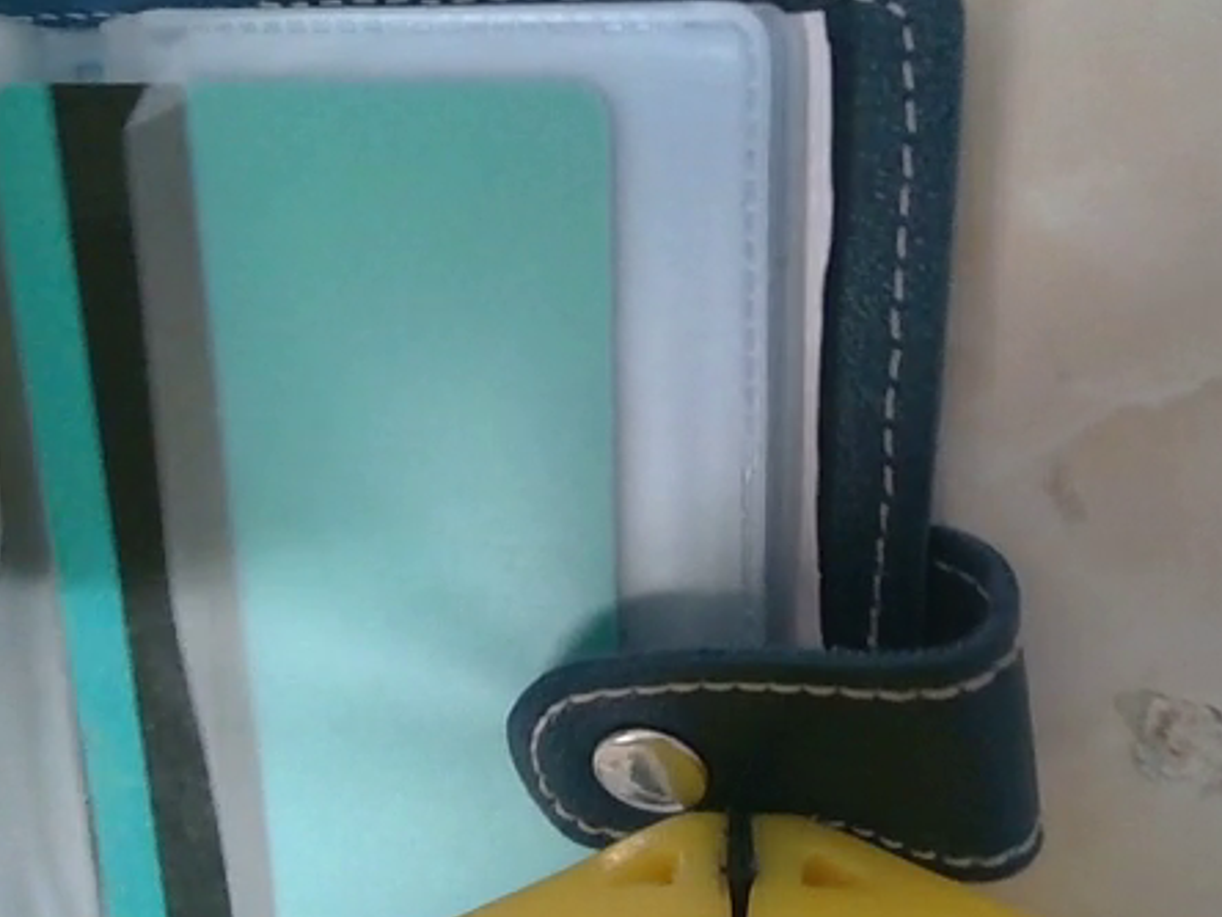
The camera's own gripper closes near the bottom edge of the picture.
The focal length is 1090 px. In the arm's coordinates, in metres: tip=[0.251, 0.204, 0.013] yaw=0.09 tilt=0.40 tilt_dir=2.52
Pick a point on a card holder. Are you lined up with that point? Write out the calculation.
Card holder: at (887, 728)
Going straight down, the gripper lands at: (764, 839)
Error right in the image ≈ 0.013 m
Error up in the image ≈ 0.019 m
Image right, in the arm's axes = (cos(yaw), sin(yaw)) = (cos(0.09), sin(0.09)) = (0.996, 0.090)
Image up, in the arm's axes = (-sin(yaw), cos(yaw)) = (-0.090, 0.996)
Move = error right × image right + error up × image up = 0.013 × (0.996, 0.090) + 0.019 × (-0.090, 0.996) = (0.011, 0.020) m
New position = tip + move = (0.251, 0.204) + (0.011, 0.020) = (0.262, 0.224) m
Length of the move = √(0.011² + 0.020²) = 0.023 m
Lined up (within 0.02 m)? 0.023 ≥ 0.02, so no
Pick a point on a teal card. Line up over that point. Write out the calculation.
Teal card: at (403, 238)
Going straight down, the gripper lands at: (764, 839)
Error right in the image ≈ -0.027 m
Error up in the image ≈ 0.054 m
Image right, in the arm's axes = (cos(yaw), sin(yaw)) = (cos(0.09), sin(0.09)) = (0.996, 0.090)
Image up, in the arm's axes = (-sin(yaw), cos(yaw)) = (-0.090, 0.996)
Move = error right × image right + error up × image up = -0.027 × (0.996, 0.090) + 0.054 × (-0.090, 0.996) = (-0.032, 0.051) m
New position = tip + move = (0.251, 0.204) + (-0.032, 0.051) = (0.219, 0.255) m
Length of the move = √((-0.032)² + 0.051²) = 0.060 m
Already lined up (within 0.02 m)? 0.060 ≥ 0.02, so no
